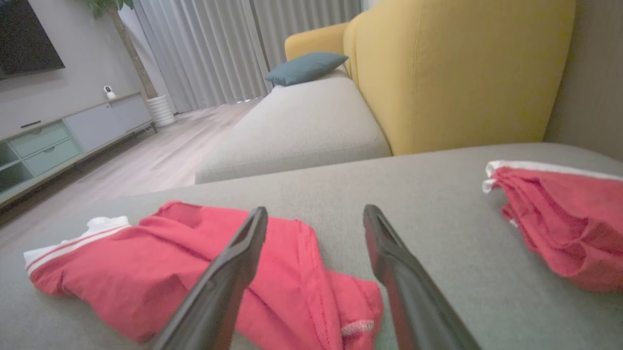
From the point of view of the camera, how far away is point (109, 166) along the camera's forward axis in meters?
2.086

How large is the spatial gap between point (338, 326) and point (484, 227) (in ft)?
0.611

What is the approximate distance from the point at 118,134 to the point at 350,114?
2652 millimetres

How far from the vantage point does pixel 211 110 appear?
11.683 feet

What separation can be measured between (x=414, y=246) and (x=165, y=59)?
4.420m

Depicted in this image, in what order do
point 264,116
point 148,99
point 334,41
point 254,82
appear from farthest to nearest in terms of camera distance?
point 254,82 → point 148,99 → point 334,41 → point 264,116

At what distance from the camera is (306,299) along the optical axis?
0.615 feet

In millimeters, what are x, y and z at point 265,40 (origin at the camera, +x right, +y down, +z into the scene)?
(-644, -2121, 3241)

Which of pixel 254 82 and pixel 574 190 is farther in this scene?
pixel 254 82

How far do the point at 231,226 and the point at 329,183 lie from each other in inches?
6.52

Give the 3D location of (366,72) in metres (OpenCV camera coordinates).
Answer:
(0.229, -0.516, 1.000)

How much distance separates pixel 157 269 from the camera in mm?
210

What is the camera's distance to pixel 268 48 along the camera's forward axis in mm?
3291

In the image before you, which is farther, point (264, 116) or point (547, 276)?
point (264, 116)

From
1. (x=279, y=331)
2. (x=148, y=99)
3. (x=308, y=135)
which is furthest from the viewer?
(x=148, y=99)

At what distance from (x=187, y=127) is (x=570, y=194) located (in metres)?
3.264

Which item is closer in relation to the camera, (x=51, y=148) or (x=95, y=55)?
(x=51, y=148)

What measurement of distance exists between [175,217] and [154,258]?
0.082 m

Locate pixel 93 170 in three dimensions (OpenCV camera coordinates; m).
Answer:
(-1.975, -0.226, 2.105)

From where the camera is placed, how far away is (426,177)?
1.124 ft

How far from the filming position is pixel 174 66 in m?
3.480

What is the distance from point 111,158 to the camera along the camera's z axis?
2.295 metres

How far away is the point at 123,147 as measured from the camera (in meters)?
2.634
